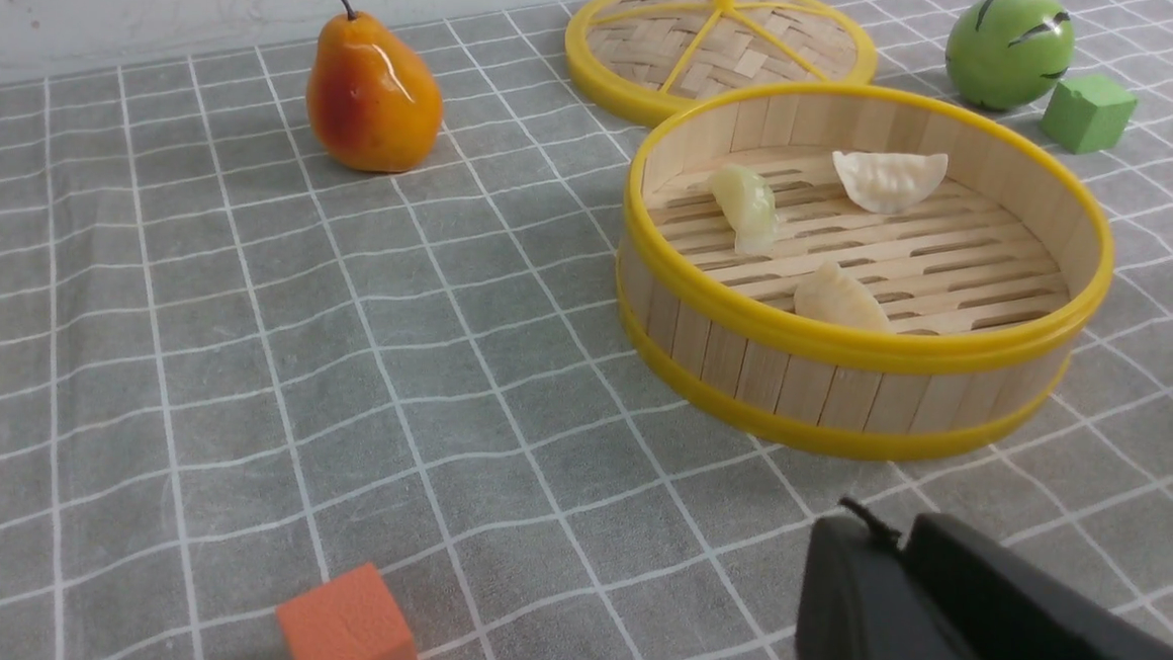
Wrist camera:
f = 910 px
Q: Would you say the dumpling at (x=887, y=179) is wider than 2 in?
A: Nope.
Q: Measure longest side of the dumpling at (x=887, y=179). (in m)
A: 0.050 m.
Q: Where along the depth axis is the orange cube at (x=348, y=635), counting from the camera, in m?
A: 0.294 m.
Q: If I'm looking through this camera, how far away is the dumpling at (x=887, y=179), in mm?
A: 474 mm.
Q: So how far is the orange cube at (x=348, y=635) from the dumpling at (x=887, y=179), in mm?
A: 352 mm.
